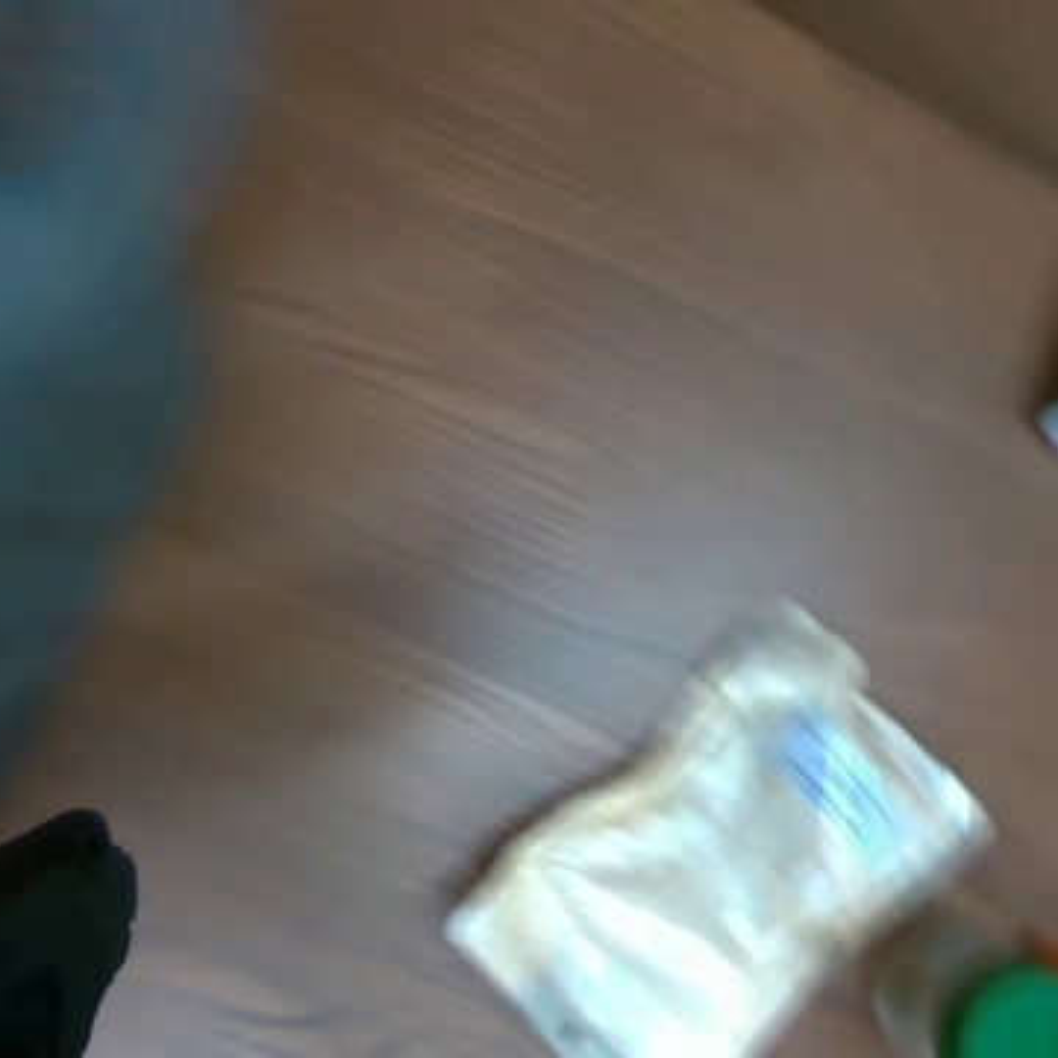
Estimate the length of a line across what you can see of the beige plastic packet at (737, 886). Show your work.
True size ~ 13.9 cm
Opposite edges: (630, 772), (822, 978)
Size in the image = sqrt((822 - 630)**2 + (978 - 772)**2) = 282 px
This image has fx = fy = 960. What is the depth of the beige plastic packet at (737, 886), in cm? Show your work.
Depth = focal length * true size / size in the image = 960 * 13.9 / 282 = 47.3 cm
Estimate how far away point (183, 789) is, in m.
0.417
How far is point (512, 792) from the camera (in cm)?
44.5
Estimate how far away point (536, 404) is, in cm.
46.1
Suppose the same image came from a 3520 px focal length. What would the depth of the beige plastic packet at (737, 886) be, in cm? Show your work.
Depth = focal length * true size / size in the image = 3520 * 13.9 / 282 = 173.5 cm
